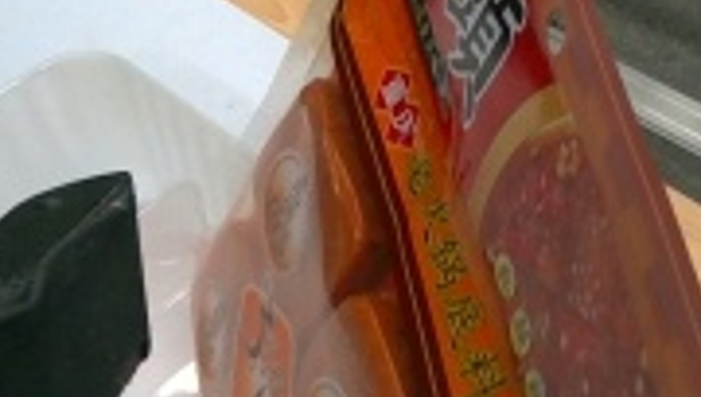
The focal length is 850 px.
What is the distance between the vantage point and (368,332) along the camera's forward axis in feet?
0.654

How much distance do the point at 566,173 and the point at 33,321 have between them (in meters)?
0.091

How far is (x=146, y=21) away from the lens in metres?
0.488

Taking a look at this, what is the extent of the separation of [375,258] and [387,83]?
0.142ft

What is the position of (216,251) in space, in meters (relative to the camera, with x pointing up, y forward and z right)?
(-0.018, 0.306, -0.047)

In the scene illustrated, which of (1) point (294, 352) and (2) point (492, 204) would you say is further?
(1) point (294, 352)

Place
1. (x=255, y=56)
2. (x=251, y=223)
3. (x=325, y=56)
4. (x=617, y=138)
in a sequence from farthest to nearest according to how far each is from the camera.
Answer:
(x=255, y=56)
(x=251, y=223)
(x=325, y=56)
(x=617, y=138)

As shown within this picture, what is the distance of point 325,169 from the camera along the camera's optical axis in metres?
0.223

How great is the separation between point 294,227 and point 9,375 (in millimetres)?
169

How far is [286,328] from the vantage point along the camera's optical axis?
0.238 m

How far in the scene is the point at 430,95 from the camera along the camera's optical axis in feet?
0.635

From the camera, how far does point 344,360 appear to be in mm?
204

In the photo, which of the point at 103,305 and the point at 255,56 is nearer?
the point at 103,305

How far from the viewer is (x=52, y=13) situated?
493 mm

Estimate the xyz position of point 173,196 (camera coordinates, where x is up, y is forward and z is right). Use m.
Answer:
(0.001, 0.339, -0.068)

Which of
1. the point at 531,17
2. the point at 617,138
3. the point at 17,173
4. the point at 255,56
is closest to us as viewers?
the point at 617,138

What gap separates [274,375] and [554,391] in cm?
11.8

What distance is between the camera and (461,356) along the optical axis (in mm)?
175

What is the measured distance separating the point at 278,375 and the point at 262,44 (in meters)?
0.271

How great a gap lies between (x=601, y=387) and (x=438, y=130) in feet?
0.257

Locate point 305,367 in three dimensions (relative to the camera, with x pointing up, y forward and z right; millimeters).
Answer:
(-44, 223, -11)

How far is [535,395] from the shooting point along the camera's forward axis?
0.498ft

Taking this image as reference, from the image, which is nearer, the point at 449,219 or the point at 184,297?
the point at 449,219
